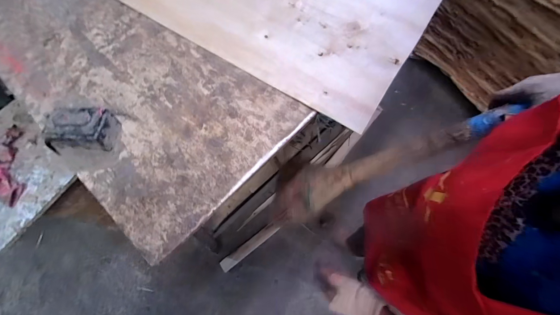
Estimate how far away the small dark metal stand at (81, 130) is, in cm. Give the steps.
Edge pixels: (41, 132), (120, 128)
Physical size: about 16.6 cm
Apparent size = sqrt((120 - 41)^2 + (132 - 128)^2) = 79 px
Focal length: about 250 px
Distance = focal length * physical size / apparent size = 250 * 16.6 / 79 = 52.5 cm
